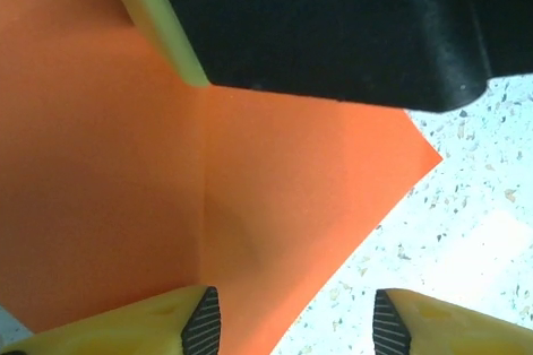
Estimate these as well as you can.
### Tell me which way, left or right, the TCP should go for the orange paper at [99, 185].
left

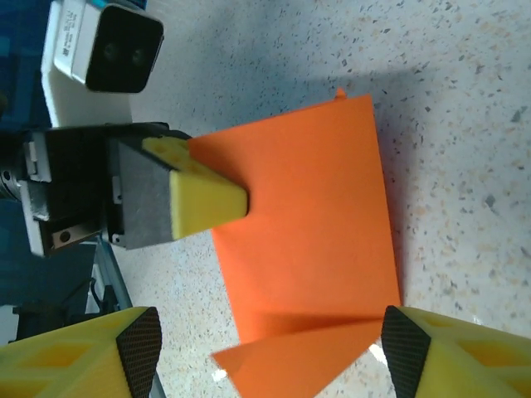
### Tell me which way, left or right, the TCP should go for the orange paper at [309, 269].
right

